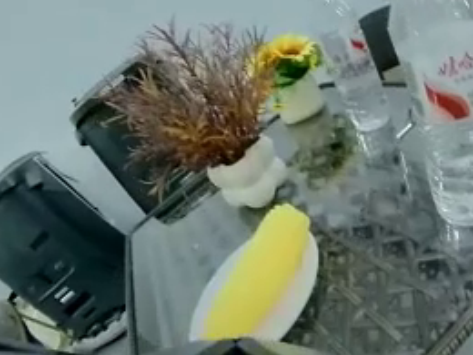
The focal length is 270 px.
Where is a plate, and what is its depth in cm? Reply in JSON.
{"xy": [277, 321], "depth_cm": 23.8}
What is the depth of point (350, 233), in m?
0.30
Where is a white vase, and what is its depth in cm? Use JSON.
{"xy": [250, 182], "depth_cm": 38.0}
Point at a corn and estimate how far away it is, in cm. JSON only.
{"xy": [257, 279], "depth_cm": 25.2}
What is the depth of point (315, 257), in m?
0.26
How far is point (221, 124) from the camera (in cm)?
32.7
